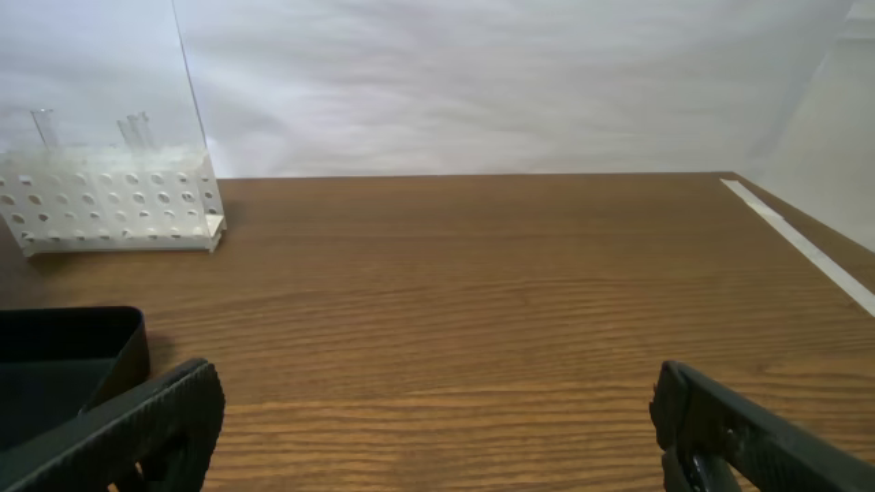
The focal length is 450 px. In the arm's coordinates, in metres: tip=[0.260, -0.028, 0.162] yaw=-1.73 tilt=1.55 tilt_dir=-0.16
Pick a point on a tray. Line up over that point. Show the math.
Tray: at (69, 347)
Where the gripper would land: below the image
Error right in the image ≈ -0.267 m
Error up in the image ≈ 0.172 m
Image right, in the arm's axes = (cos(yaw), sin(yaw)) = (cos(-1.73), sin(-1.73)) = (-0.159, -0.987)
Image up, in the arm's axes = (-sin(yaw), cos(yaw)) = (0.987, -0.159)
Move = error right * image right + error up * image up = -0.267 * (-0.159, -0.987) + 0.172 * (0.987, -0.159) = (0.212, 0.236) m
Goal = tip + move = (0.260, -0.028) + (0.212, 0.236) = (0.472, 0.208) m
Distance to move = sqrt(0.212^2 + 0.236^2) = 0.317 m
Lined up already (within 0.02 m)? 0.317 >= 0.02, so no
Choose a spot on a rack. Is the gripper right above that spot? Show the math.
Rack: at (112, 201)
Where the gripper would land: below the image
Error right in the image ≈ -0.306 m
Error up in the image ≈ 0.310 m
Image right, in the arm's axes = (cos(yaw), sin(yaw)) = (cos(-1.73), sin(-1.73)) = (-0.159, -0.987)
Image up, in the arm's axes = (-sin(yaw), cos(yaw)) = (0.987, -0.159)
Move = error right * image right + error up * image up = -0.306 * (-0.159, -0.987) + 0.310 * (0.987, -0.159) = (0.355, 0.253) m
Goal = tip + move = (0.260, -0.028) + (0.355, 0.253) = (0.615, 0.225) m
Distance to move = sqrt(0.355^2 + 0.253^2) = 0.436 m
Lined up (within 0.02 m)? 0.436 >= 0.02, so no
